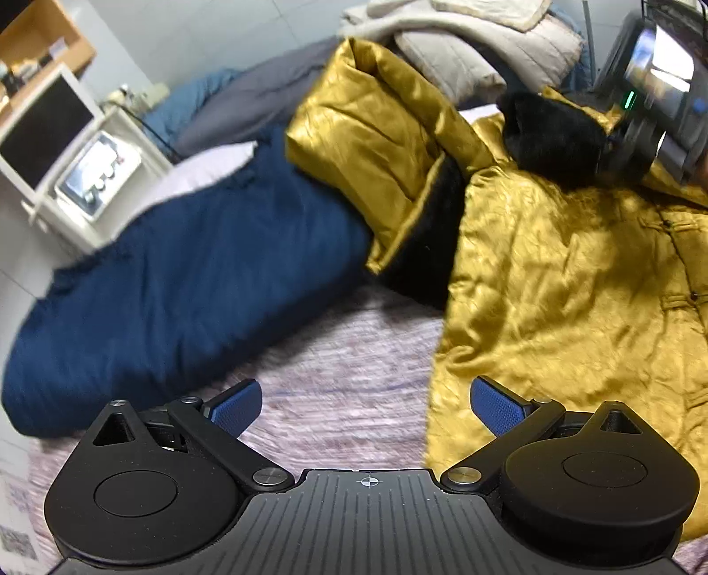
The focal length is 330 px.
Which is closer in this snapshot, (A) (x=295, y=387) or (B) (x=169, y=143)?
(A) (x=295, y=387)

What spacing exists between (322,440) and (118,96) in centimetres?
110.2

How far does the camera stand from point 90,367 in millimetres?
263

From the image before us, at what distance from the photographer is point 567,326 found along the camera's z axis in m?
0.24

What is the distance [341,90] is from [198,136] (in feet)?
3.67

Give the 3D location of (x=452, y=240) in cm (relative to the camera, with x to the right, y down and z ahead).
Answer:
(7.2, -4.9, 27.2)

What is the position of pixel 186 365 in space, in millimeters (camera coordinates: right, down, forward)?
(-176, 66, 285)

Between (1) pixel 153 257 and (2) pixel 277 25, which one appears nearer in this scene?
(1) pixel 153 257

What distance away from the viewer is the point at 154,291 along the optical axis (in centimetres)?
31.9

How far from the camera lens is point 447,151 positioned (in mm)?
270

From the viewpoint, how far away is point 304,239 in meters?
0.30

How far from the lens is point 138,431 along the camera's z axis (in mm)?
69

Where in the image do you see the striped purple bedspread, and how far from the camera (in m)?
[345, 354], 0.315 m

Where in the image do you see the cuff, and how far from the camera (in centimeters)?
[553, 137], 26.0 centimeters

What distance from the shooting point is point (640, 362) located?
0.19m

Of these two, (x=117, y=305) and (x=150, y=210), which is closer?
(x=117, y=305)

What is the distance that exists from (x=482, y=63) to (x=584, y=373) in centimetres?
65.4

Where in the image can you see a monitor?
[44,133]

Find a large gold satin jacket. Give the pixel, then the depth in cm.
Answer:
(567, 274), 24.6 cm

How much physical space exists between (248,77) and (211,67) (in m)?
0.52

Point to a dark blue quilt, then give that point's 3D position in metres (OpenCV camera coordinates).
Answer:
(168, 301), at (-0.211, 0.004, 0.310)

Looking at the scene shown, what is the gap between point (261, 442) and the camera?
288mm
